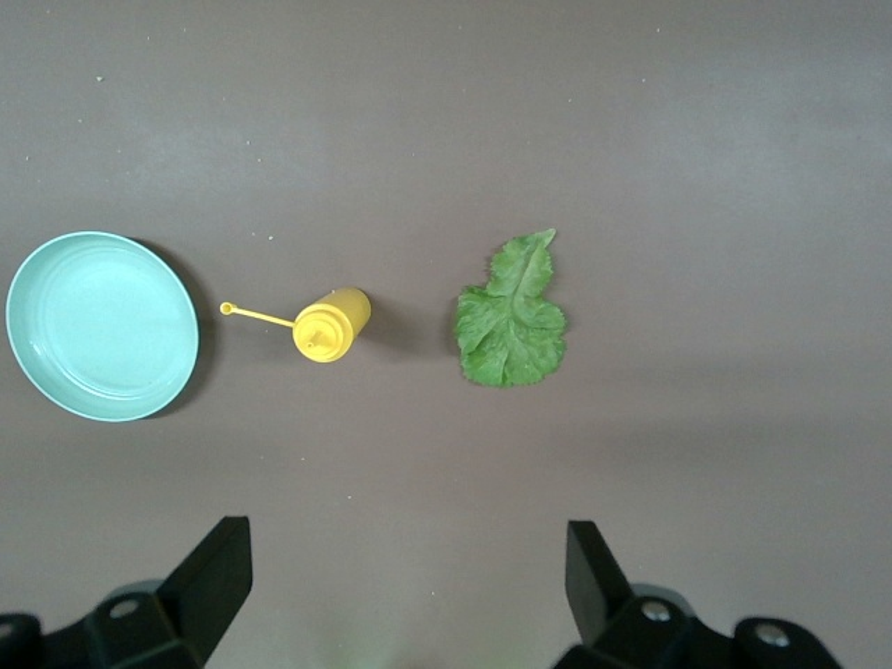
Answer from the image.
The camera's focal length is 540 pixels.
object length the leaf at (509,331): 5.5 inches
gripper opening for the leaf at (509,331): 3.9 inches
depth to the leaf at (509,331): 21.8 inches
